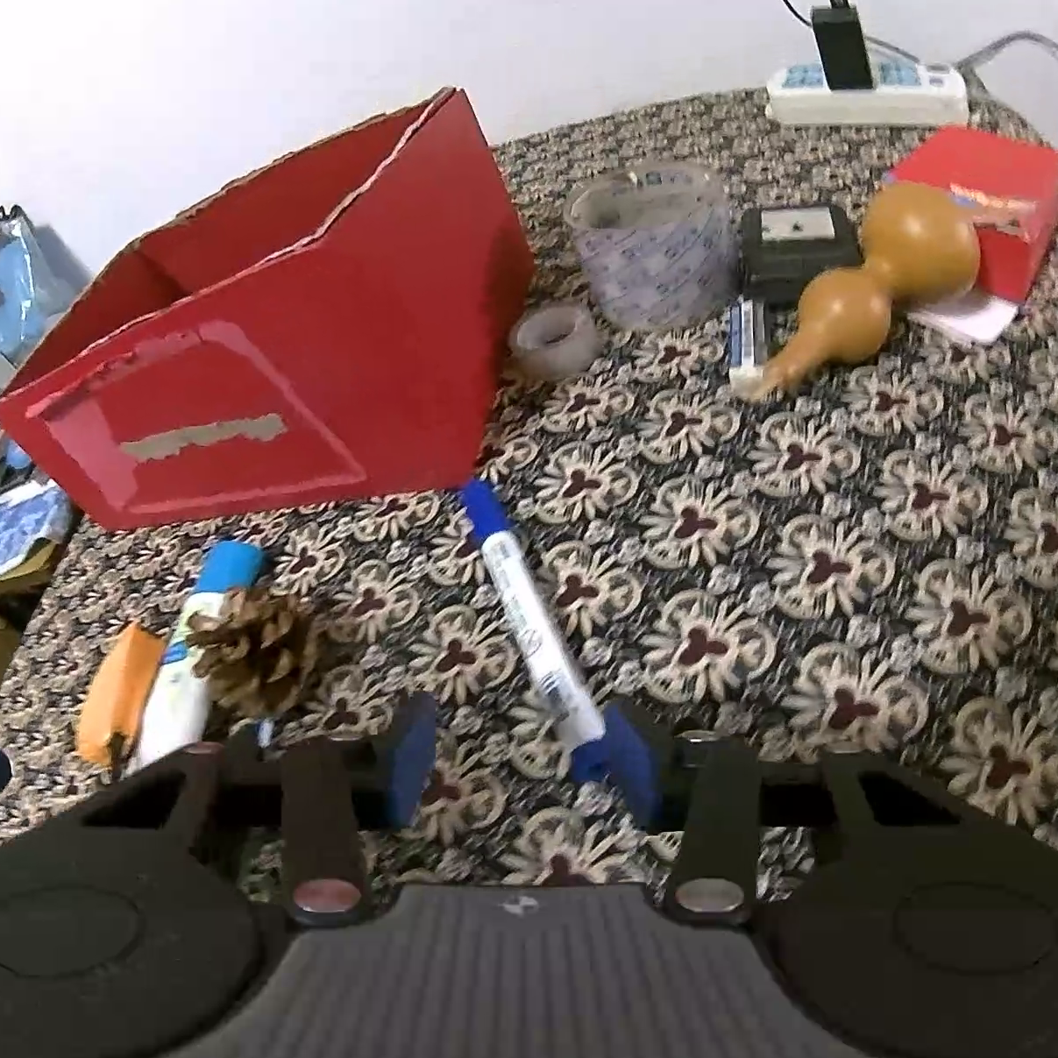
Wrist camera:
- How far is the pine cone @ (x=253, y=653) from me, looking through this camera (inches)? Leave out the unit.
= 8.9
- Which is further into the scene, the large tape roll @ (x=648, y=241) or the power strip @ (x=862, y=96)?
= power strip
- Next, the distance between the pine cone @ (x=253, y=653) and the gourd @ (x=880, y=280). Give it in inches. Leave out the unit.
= 11.3
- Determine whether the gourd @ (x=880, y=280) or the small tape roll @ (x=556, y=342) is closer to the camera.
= gourd
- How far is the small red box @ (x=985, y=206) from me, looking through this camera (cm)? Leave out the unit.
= 21.7
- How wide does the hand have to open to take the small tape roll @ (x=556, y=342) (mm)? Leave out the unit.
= 46
